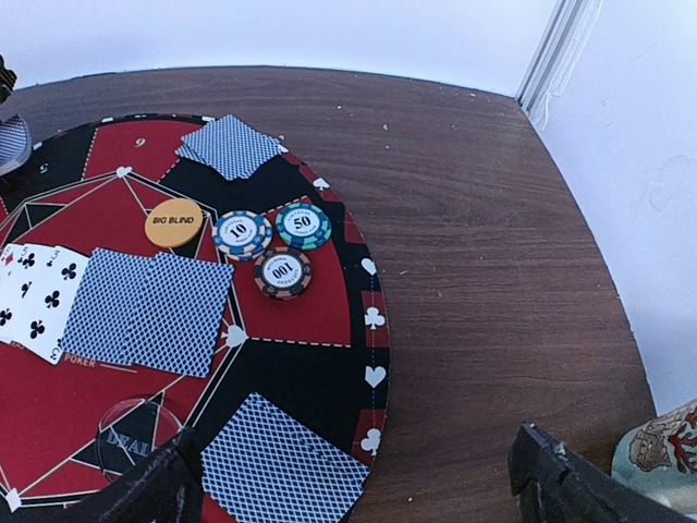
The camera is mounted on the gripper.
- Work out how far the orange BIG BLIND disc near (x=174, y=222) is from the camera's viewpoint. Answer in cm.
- 26.7 centimetres.
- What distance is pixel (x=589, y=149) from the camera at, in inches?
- 16.1 inches.
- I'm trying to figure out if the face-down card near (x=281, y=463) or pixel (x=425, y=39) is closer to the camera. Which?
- The face-down card near (x=281, y=463).
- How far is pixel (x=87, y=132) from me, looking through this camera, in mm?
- 323 millimetres.
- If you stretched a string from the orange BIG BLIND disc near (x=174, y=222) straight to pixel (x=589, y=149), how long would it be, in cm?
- 48.9 centimetres.
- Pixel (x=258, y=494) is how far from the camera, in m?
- 0.174 metres.
